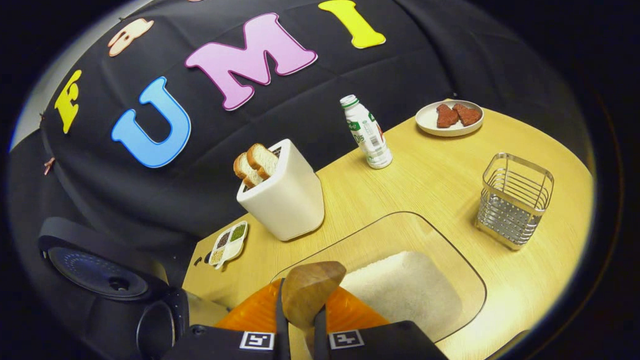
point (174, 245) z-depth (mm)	641
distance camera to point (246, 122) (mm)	600
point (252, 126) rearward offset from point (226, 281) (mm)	207
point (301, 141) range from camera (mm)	679
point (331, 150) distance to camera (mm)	721
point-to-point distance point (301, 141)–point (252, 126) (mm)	178
